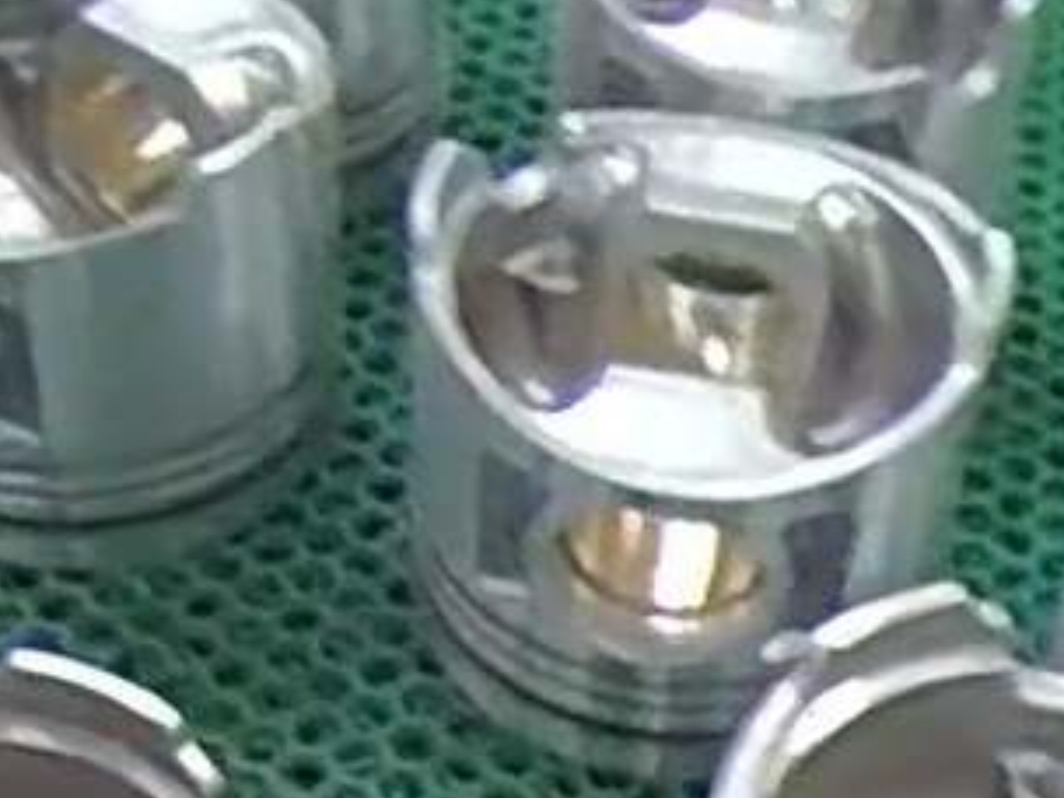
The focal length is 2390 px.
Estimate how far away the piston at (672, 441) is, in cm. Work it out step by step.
Opposite edges: (655, 109), (655, 777)
Physical size ≈ 13.9 cm
Size in pixels = 777 - 109 = 668 px
Distance = focal length * physical size / size in pixels = 2390 * 13.9 / 668 = 49.7 cm
